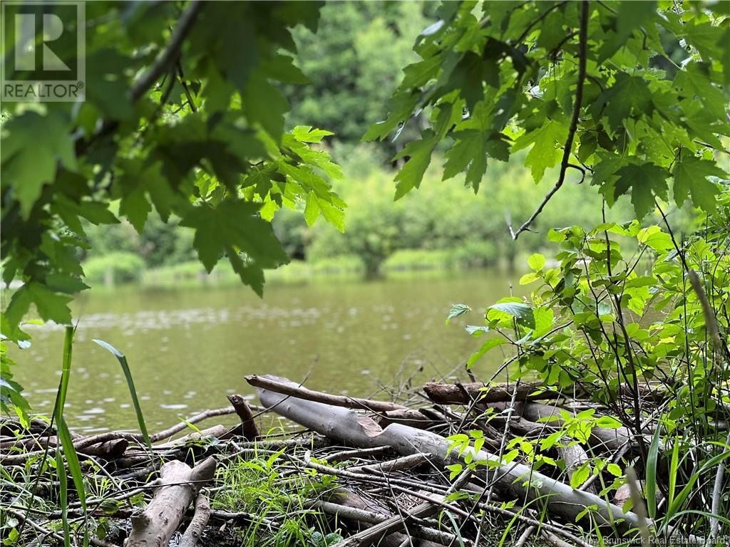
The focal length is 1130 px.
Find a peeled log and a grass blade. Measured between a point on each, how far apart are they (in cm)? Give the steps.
Peeled log: pixel (438, 449), depth ≈ 411.4 cm
Grass blade: pixel (131, 387), depth ≈ 337.5 cm
Gap across the image ≈ 100.9 cm
Depth gap = 411.4 − 337.5 = 73.9 cm
Distance = √(gap across the image² + depth gap²) = √(100.9² + 73.9²) = 125.1 cm
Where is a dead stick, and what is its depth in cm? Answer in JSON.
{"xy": [316, 394], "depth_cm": 454.7}
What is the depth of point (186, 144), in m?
2.65
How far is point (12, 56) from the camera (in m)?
2.63
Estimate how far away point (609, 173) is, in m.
3.26
